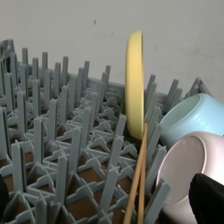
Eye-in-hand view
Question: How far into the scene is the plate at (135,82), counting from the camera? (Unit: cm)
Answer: About 27.8 cm from the camera.

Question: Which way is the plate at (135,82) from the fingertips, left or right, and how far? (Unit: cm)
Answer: I'd say 5.4 cm to the right.

